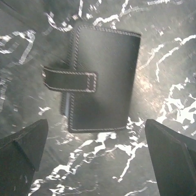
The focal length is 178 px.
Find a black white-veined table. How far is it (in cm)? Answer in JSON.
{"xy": [186, 101], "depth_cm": 21.0}
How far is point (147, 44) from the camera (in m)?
0.200
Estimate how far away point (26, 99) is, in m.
0.219
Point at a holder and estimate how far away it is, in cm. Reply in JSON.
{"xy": [104, 78], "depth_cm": 18.3}
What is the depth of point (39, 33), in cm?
20.4
